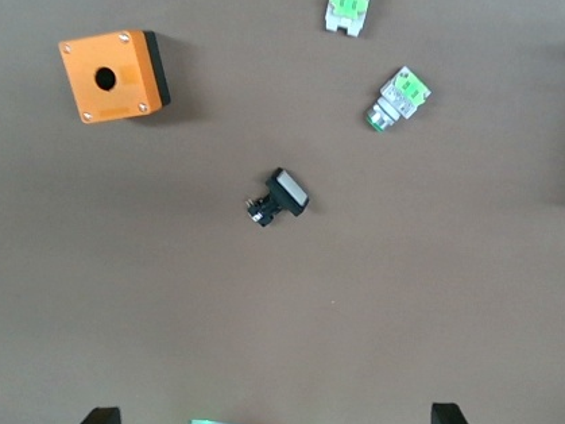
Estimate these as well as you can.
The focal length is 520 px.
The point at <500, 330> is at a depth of 0.618 m.
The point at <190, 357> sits 0.688 m from the camera.
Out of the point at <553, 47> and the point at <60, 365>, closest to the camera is the point at <553, 47>.
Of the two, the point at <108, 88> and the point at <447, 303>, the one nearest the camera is the point at <108, 88>.
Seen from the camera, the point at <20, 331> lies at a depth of 0.705 m.
